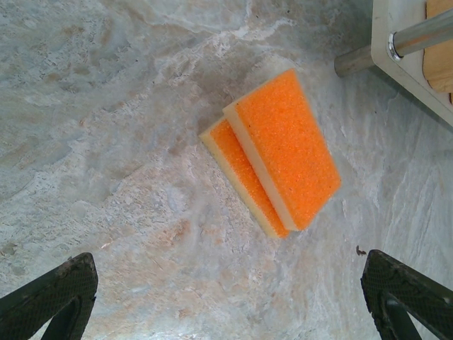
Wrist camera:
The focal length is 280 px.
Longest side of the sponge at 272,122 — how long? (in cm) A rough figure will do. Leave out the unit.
11
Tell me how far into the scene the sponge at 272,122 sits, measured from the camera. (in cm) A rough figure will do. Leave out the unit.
21
